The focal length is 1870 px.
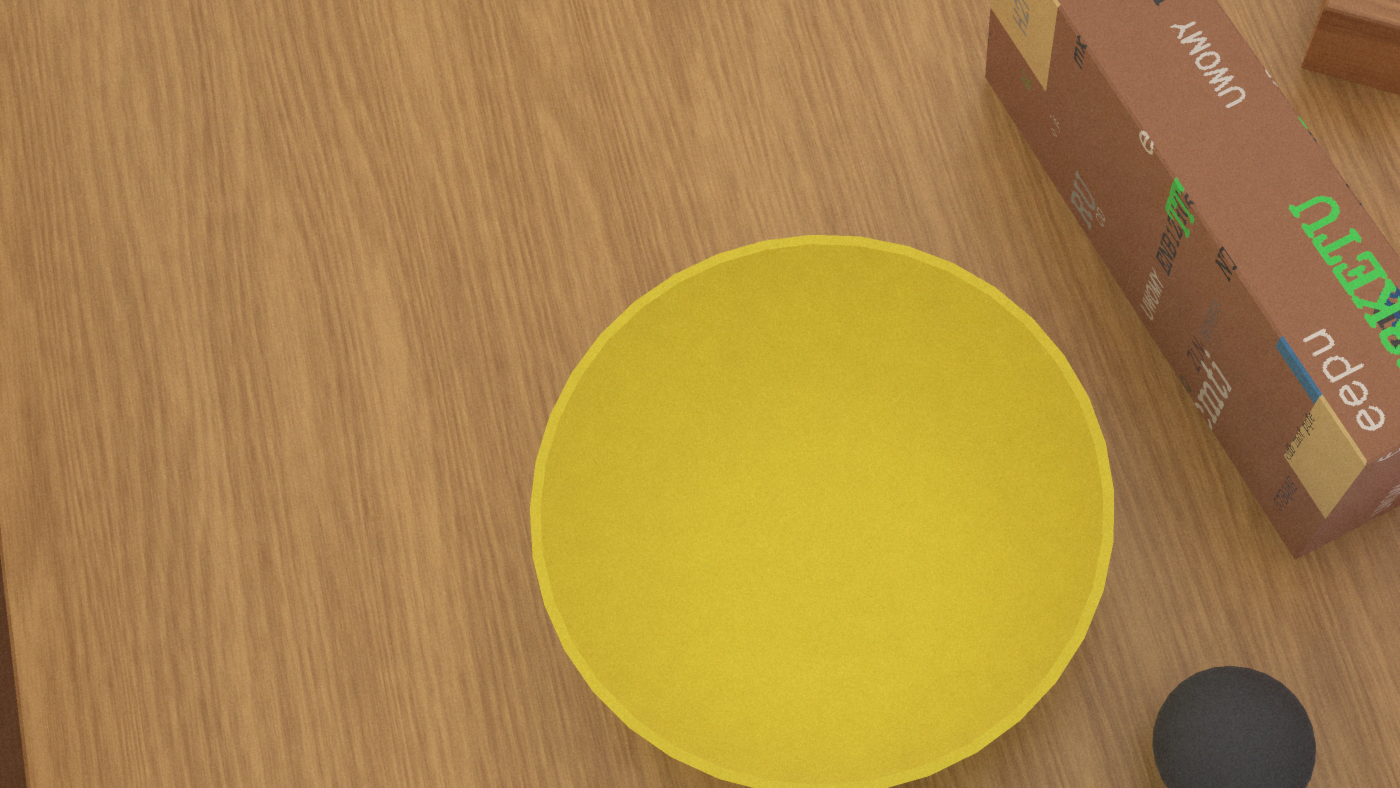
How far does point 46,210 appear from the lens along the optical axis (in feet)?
2.070

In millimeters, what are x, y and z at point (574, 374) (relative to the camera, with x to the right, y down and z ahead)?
(-36, -6, 539)

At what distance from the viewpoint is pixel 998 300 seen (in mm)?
534

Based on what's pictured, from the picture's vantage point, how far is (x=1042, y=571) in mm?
530

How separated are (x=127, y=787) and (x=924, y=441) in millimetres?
260

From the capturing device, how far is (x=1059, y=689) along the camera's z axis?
54.1 centimetres

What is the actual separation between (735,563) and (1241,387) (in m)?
0.154

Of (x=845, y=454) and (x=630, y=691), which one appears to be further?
(x=845, y=454)

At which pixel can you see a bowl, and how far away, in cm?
(822, 514), 56.2 cm

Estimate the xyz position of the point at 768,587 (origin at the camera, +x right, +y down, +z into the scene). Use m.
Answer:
(0.020, 0.057, 0.556)

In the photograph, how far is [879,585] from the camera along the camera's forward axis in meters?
0.553

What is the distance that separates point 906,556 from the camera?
55.5cm

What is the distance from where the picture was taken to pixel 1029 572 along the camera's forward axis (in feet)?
1.753

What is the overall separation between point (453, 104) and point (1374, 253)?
0.990ft

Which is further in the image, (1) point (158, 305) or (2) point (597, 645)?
(1) point (158, 305)

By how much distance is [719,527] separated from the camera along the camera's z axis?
564 millimetres

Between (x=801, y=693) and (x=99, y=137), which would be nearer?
(x=801, y=693)

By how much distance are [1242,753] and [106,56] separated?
437mm
